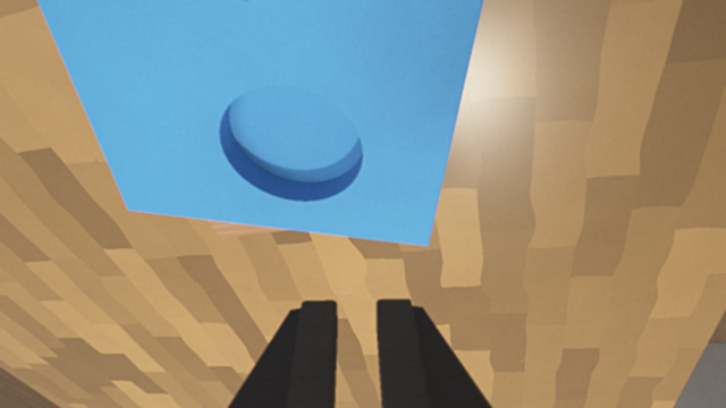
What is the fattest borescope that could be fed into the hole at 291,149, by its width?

0.049 meters

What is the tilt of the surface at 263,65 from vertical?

90°

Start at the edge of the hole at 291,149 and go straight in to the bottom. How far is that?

0.011 meters

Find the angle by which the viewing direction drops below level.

45°

